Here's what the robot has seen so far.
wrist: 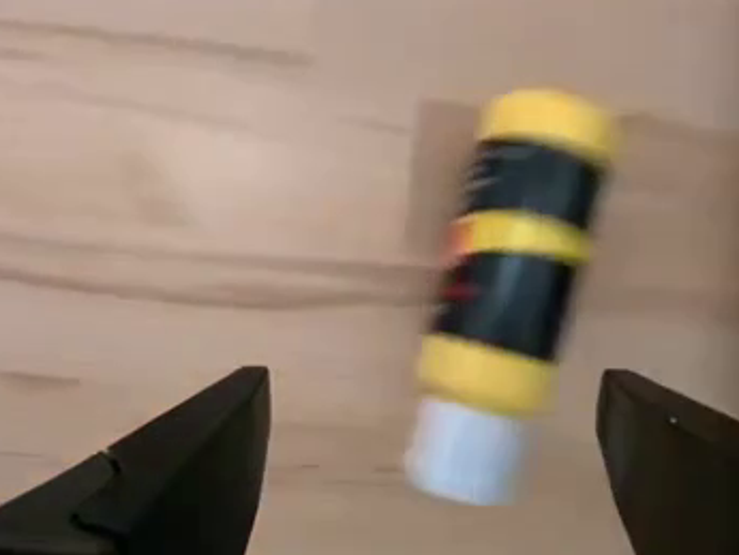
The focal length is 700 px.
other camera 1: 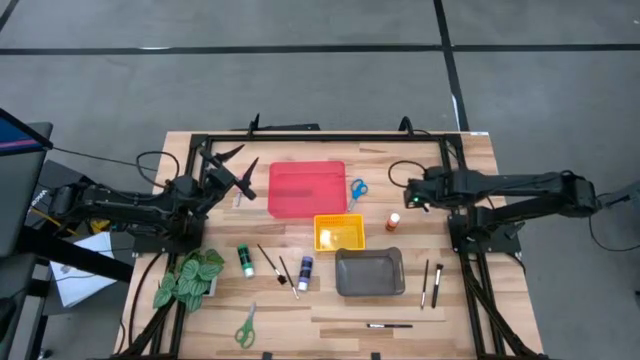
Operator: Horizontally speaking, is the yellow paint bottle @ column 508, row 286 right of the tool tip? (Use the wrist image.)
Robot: yes
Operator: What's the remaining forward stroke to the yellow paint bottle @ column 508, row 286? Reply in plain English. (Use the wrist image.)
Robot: Around 55 millimetres to go.
